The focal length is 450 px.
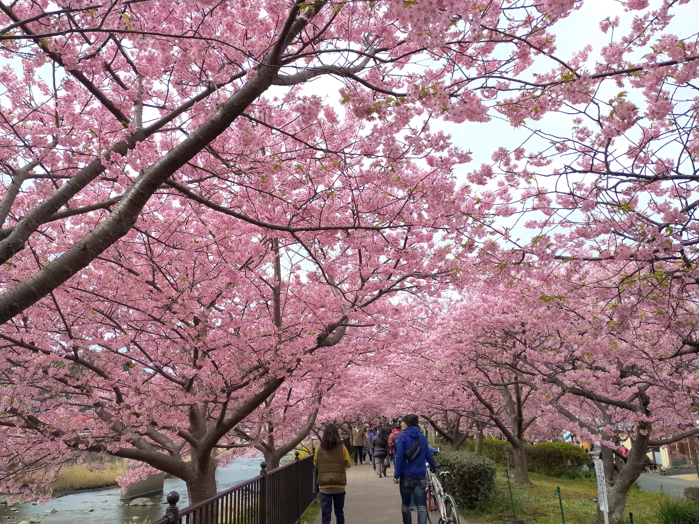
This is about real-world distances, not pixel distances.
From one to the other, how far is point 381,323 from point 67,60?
7.25 m

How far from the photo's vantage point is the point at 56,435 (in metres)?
6.69

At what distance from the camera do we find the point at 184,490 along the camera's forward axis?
2462 cm

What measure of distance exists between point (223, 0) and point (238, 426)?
999 cm

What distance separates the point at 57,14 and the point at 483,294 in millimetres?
10919

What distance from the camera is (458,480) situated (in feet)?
31.6

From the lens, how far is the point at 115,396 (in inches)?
308

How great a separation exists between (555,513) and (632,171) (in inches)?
318

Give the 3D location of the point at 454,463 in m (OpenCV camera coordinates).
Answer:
(2.32, 4.45, 9.88)

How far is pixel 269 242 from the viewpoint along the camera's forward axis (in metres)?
7.89

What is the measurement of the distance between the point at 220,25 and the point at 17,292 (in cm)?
423

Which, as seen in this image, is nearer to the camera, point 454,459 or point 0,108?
point 0,108

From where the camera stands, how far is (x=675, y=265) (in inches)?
277

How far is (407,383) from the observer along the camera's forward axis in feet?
60.1

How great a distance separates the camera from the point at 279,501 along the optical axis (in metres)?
6.66

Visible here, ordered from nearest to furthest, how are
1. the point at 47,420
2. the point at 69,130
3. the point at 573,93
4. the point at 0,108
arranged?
1. the point at 573,93
2. the point at 0,108
3. the point at 69,130
4. the point at 47,420

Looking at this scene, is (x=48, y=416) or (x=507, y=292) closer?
(x=48, y=416)

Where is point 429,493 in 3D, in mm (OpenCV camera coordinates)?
(1696, 4899, 9453)

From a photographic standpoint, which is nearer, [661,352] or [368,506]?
[661,352]

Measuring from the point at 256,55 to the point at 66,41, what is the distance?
1.76 meters

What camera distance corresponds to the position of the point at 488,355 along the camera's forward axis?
43.2ft

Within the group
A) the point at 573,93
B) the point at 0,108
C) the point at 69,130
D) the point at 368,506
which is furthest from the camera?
the point at 368,506

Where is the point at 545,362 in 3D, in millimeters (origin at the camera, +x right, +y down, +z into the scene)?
(4611, 2364, 10492)
